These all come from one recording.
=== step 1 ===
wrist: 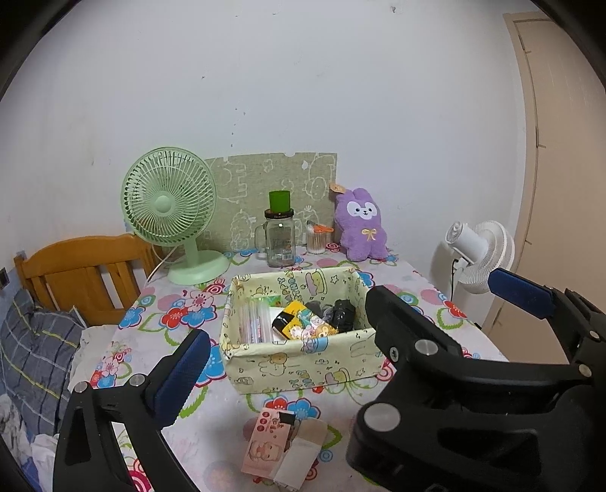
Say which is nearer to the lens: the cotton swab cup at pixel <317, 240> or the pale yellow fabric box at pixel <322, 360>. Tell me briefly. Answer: The pale yellow fabric box, I think.
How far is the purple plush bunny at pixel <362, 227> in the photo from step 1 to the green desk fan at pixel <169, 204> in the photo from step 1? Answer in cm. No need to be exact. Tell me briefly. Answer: Around 47 cm, point to point.
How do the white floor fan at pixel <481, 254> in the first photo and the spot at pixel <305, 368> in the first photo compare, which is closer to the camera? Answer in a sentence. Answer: The spot at pixel <305, 368> in the first photo is nearer the lens.
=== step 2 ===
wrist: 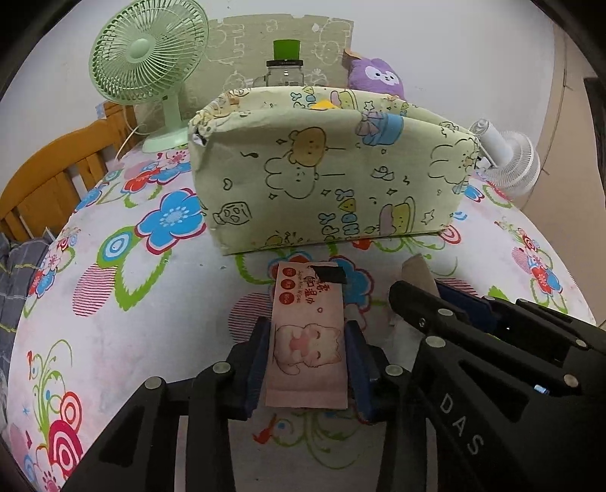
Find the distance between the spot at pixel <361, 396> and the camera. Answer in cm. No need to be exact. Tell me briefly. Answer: Looks like 7 cm.
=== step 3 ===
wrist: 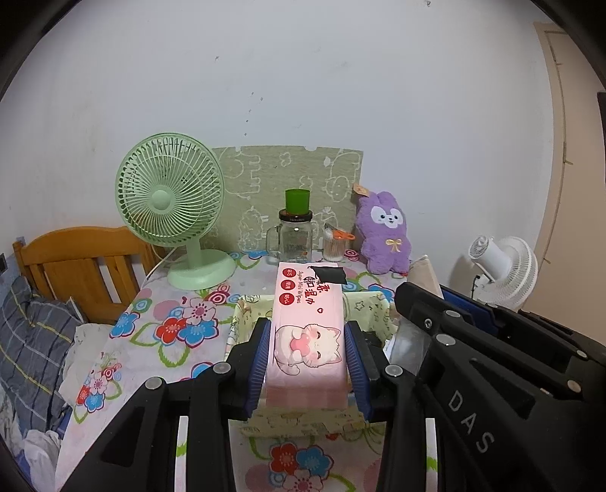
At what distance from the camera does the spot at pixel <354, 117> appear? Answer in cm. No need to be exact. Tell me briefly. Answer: 50 cm.
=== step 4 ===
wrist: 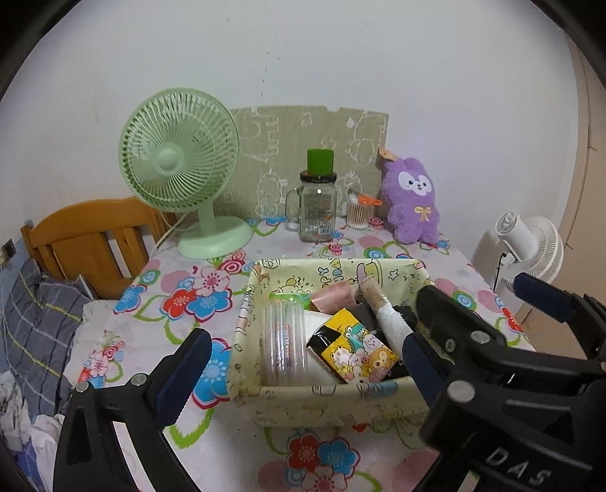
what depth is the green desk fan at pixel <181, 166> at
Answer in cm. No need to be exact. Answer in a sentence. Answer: The camera is 29 cm from the green desk fan at pixel <181, 166>.
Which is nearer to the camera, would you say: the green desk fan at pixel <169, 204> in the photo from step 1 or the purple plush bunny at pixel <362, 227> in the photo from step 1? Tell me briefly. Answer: Closer: the green desk fan
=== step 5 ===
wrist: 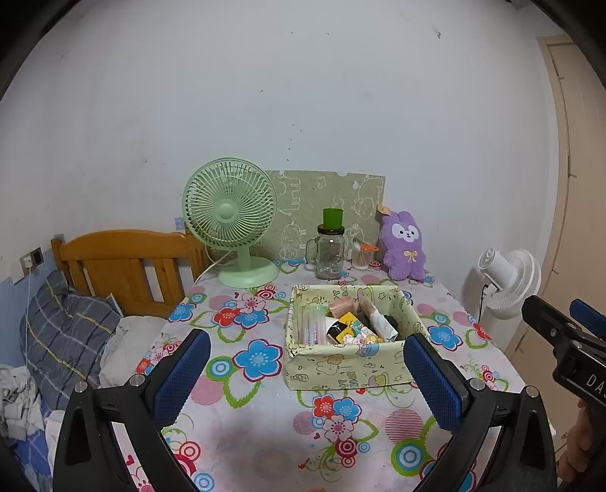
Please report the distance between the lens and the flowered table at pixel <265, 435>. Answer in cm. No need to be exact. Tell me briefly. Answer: 23 cm.
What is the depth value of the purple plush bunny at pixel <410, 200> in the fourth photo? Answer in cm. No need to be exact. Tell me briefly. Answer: Roughly 46 cm.
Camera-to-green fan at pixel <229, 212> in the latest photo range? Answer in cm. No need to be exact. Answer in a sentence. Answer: The depth is 46 cm.
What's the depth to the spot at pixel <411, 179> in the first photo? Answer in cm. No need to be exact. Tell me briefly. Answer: Somewhere near 70 cm.
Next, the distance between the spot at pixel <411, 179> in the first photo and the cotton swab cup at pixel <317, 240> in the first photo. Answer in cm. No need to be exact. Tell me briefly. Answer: Best guess: 40 cm.
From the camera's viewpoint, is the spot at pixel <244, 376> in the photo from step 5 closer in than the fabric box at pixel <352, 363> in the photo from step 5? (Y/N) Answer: N
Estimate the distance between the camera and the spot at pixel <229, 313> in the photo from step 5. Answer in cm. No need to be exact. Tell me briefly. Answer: 47 cm, roughly.
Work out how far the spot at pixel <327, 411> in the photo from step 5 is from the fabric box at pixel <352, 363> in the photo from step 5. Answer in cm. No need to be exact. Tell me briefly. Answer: About 8 cm, straight-line.
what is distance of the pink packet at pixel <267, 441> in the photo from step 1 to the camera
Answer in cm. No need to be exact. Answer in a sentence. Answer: I'd estimate 20 cm.
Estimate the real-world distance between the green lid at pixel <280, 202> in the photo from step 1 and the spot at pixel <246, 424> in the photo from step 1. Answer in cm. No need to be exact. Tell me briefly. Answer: About 45 cm, straight-line.
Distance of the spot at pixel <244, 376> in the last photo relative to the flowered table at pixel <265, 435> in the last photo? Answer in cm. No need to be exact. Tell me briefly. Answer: Close to 11 cm.
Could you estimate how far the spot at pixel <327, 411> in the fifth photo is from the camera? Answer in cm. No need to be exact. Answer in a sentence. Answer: I'd say 27 cm.
